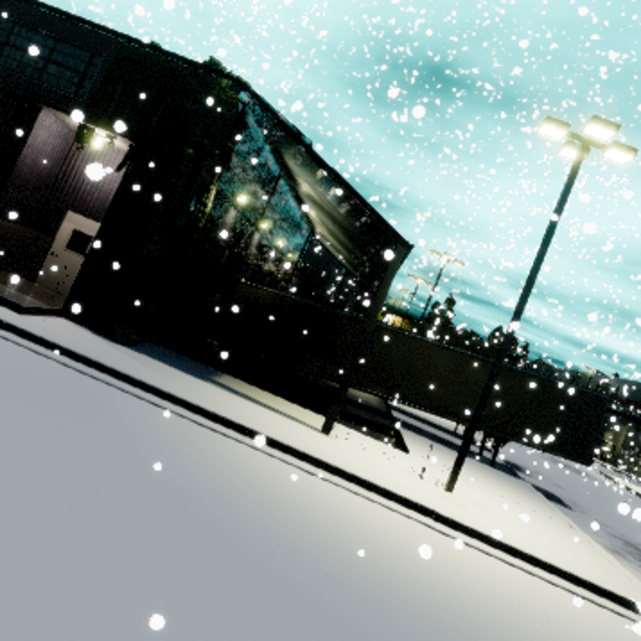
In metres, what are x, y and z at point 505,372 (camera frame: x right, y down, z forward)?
(7.26, 1.94, 22.91)

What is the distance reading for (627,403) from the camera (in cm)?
7489

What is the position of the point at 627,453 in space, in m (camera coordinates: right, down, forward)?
(37.59, 15.91, 72.41)

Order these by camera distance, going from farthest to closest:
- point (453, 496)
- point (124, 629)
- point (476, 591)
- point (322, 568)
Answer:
point (453, 496), point (476, 591), point (322, 568), point (124, 629)

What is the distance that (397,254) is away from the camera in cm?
1514

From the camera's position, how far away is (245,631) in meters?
5.71

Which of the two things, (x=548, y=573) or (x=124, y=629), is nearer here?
(x=124, y=629)

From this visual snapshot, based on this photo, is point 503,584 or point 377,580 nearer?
point 377,580

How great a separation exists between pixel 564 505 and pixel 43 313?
20.0 m

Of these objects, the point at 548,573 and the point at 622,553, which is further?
the point at 622,553

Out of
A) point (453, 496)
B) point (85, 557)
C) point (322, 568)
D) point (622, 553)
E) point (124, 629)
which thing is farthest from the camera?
point (622, 553)

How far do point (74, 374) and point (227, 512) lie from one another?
5.31 metres

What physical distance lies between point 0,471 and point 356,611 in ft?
14.4

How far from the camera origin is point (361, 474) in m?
12.4

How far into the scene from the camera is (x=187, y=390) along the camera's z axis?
43.9ft

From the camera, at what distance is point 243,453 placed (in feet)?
37.4

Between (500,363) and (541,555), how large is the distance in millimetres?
4450

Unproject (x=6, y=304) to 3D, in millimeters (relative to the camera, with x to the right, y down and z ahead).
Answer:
(-7496, -437, 13688)

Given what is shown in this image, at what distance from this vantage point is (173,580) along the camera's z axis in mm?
6013

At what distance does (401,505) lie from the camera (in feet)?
40.5

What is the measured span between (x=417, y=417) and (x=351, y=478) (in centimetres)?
1789

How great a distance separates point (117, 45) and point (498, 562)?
16.1m

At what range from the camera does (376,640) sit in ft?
21.8
